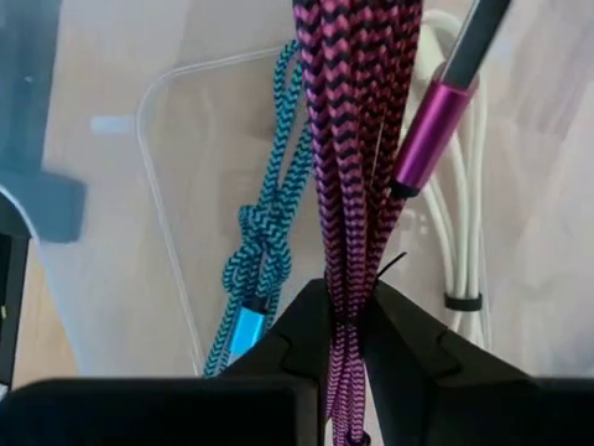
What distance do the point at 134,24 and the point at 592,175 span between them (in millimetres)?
174

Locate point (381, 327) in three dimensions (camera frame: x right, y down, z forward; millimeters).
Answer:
(17, 21, 80)

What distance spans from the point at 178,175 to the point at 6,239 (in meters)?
0.079

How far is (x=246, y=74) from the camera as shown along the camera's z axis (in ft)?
0.471

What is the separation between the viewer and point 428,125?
0.071 metres

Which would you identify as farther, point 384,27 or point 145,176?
point 145,176

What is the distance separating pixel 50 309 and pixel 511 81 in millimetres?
203

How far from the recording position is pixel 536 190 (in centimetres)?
14.5

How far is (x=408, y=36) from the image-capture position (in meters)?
0.068

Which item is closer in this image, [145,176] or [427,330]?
[427,330]

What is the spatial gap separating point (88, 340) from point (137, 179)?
0.249 ft

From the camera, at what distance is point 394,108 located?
0.072 m

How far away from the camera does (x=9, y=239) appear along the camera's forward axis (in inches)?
6.49

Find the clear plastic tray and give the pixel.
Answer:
(173,186)

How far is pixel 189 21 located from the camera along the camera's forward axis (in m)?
0.141

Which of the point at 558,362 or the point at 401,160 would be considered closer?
the point at 401,160

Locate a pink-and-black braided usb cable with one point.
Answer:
[354, 136]

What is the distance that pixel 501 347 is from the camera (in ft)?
0.520

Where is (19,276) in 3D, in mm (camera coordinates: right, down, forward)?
(-117, 23, 168)
